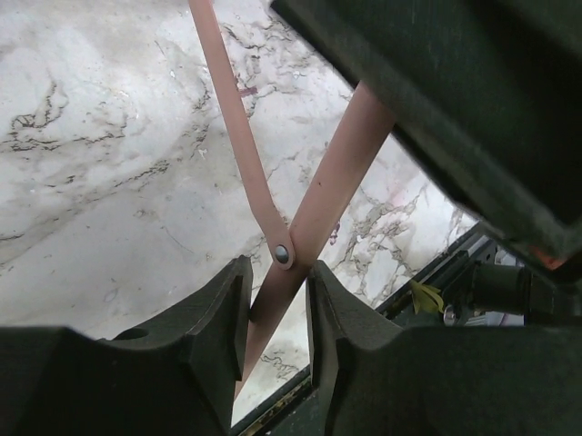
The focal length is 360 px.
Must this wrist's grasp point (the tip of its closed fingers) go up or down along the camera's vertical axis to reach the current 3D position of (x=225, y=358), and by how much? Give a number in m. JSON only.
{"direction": "down", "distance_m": 0.021}

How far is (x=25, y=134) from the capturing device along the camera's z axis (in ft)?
0.503

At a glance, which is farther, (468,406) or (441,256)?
(441,256)

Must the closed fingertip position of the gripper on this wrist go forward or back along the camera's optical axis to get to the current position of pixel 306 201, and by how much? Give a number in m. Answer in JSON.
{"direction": "back", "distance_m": 0.041}

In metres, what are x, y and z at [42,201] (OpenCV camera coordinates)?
(-0.113, -0.010, 0.158)

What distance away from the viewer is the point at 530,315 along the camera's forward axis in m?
0.417

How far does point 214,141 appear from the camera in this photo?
21.7 cm

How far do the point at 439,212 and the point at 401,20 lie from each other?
0.400m

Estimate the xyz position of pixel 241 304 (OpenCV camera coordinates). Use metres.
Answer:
(-0.019, 0.030, 0.128)

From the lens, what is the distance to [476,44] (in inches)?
2.32

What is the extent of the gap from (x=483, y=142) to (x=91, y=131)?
0.174 m

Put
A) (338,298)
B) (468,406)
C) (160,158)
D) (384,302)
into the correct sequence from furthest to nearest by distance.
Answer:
(384,302) > (160,158) > (338,298) > (468,406)

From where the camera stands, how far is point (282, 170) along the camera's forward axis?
0.839ft

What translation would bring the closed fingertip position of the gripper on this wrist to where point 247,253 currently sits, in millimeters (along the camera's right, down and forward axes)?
(-24, 2, 87)

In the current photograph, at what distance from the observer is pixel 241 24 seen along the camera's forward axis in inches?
9.03

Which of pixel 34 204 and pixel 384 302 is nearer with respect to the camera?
pixel 34 204

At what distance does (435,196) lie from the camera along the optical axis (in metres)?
0.419

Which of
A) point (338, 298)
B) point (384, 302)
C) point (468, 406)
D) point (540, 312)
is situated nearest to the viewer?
point (468, 406)

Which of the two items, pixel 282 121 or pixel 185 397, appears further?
pixel 282 121

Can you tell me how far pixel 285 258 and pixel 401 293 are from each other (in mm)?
287

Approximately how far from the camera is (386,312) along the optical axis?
353 mm

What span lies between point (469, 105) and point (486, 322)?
0.529m

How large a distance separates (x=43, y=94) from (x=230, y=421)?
158 millimetres

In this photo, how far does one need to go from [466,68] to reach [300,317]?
0.234m

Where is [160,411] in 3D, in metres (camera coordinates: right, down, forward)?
(-0.023, 0.032, 0.060)

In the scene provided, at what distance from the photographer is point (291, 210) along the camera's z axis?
262mm

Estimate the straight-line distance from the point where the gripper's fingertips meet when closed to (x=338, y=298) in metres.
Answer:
0.054
